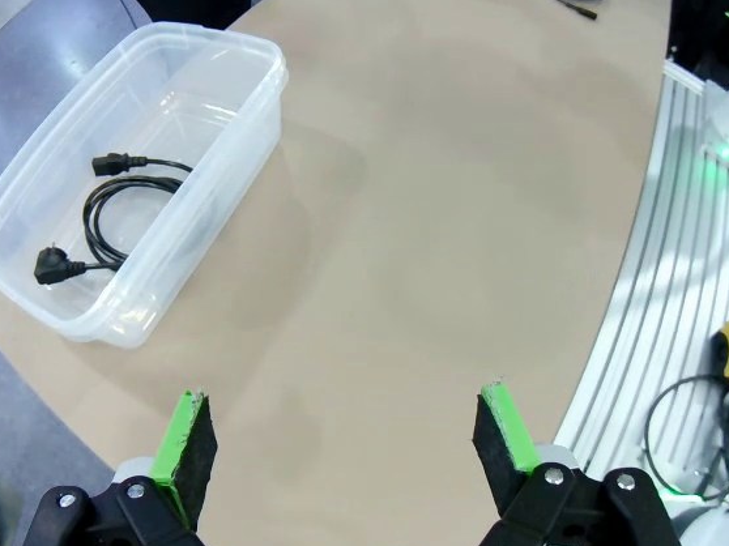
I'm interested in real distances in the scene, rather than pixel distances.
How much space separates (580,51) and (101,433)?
768 mm

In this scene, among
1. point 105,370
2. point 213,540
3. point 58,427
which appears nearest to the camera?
point 213,540

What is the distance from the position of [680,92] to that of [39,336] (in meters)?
1.158

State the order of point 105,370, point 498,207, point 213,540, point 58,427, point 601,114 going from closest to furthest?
1. point 213,540
2. point 105,370
3. point 498,207
4. point 601,114
5. point 58,427

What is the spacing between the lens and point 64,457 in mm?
1180

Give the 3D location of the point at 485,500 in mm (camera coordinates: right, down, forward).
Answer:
(103, 191, 359)

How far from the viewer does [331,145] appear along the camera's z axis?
50.9 centimetres

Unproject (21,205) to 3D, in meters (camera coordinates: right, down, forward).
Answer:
(-0.345, -0.069, 0.387)

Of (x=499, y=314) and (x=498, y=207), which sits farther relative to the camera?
(x=498, y=207)

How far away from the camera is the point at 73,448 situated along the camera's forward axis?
119.4cm

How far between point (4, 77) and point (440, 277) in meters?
2.749

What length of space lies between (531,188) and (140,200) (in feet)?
1.386

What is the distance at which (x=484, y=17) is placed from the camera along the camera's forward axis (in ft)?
2.026

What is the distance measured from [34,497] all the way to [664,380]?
1.653 m

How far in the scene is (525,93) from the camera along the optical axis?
21.65 inches

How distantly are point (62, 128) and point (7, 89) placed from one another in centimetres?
230.5

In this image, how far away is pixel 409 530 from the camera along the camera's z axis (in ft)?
1.146

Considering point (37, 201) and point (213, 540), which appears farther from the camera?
point (37, 201)

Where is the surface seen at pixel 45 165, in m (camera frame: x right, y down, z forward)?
(-0.326, -0.112, 0.400)

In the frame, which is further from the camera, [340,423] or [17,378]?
[17,378]

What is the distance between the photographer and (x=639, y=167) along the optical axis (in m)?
0.507

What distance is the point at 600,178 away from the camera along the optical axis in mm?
499

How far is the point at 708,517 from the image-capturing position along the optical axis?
0.322 metres
